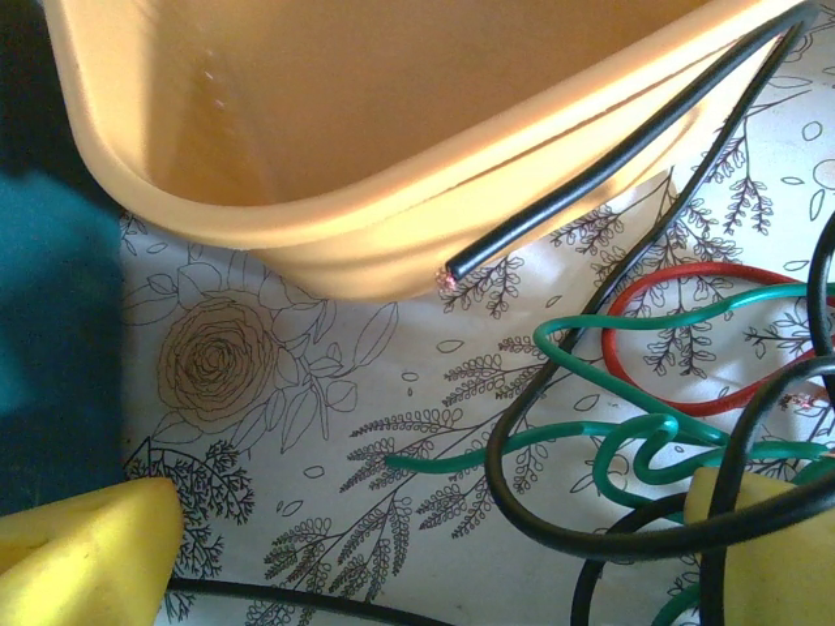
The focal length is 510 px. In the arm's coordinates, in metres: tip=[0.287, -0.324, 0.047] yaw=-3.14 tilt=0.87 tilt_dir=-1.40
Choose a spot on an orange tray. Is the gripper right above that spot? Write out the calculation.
Orange tray: at (326, 104)
Spot straight below the gripper: (455, 505)
Error right in the image ≈ -0.037 m
Error up in the image ≈ 0.124 m
Image right, in the arm's axes = (cos(yaw), sin(yaw)) = (cos(-3.14), sin(-3.14)) = (-1.000, -0.002)
Image up, in the arm's axes = (-sin(yaw), cos(yaw)) = (0.002, -1.000)
Move = error right × image right + error up × image up = -0.037 × (-1.000, -0.002) + 0.124 × (0.002, -1.000) = (0.037, -0.124) m
Target = tip + move = (0.287, -0.324) + (0.037, -0.124) = (0.324, -0.448) m
Distance to move = √(0.037² + (-0.124)²) = 0.129 m
Lined up (within 0.02 m)? 0.129 ≥ 0.02, so no
